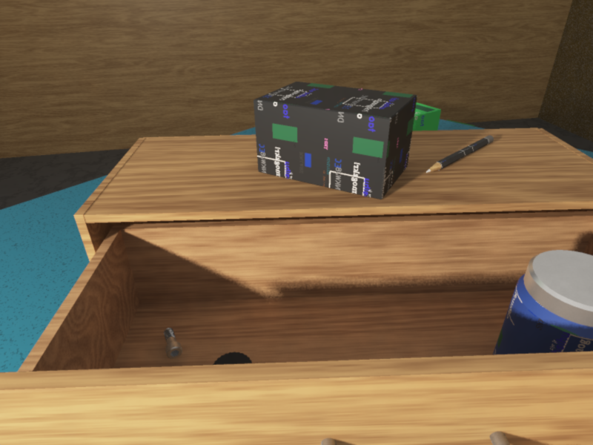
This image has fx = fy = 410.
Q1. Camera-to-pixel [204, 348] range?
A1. 34.1cm

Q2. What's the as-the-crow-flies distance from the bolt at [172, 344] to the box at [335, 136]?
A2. 21.0cm

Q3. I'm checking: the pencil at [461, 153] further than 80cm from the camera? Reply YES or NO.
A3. NO

